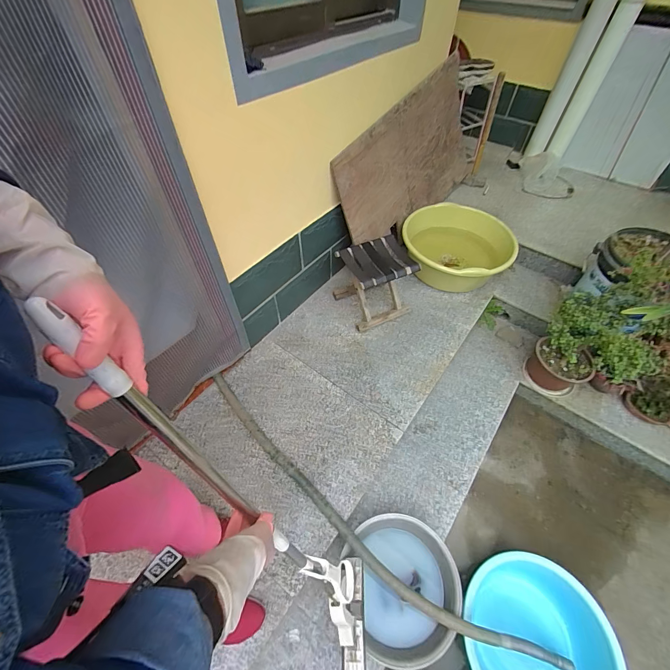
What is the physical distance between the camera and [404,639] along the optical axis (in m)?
0.960

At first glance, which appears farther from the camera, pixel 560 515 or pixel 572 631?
pixel 560 515

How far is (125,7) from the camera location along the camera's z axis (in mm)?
581

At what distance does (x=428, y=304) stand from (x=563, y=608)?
4.088 ft

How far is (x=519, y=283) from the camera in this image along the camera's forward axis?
1.770 meters

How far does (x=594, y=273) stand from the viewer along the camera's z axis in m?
1.416

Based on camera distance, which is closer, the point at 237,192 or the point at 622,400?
the point at 237,192

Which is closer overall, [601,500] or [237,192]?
[237,192]

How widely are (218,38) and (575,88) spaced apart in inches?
90.58

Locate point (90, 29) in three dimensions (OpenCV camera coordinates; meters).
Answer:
(-0.465, -0.580, 0.617)

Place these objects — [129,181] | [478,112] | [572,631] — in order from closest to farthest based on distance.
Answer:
[129,181]
[572,631]
[478,112]

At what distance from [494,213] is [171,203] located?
6.140 ft

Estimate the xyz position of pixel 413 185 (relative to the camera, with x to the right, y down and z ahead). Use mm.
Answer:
(415, -788, 1710)

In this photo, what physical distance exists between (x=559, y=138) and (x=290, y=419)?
8.358 ft

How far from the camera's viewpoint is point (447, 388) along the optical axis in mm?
1519

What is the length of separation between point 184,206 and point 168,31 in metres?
0.483

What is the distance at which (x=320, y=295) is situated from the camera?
1673 mm

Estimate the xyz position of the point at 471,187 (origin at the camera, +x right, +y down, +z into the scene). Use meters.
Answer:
(0.885, -0.959, 2.104)

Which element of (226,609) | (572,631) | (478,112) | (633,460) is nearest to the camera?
(226,609)

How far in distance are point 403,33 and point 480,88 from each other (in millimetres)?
1006

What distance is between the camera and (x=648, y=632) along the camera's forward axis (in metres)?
1.116

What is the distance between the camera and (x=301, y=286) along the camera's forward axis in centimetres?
156.3

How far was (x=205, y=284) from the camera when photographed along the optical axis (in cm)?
108.5
